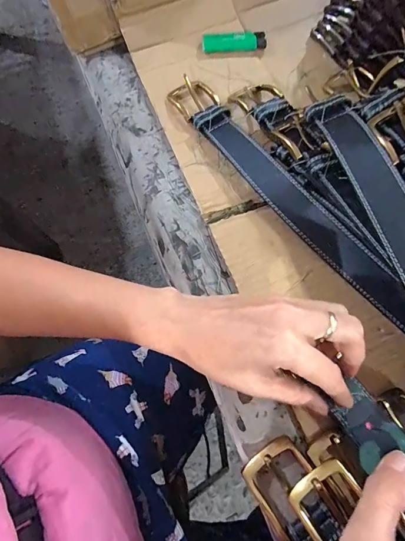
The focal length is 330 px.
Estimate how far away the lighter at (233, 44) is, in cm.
41.3
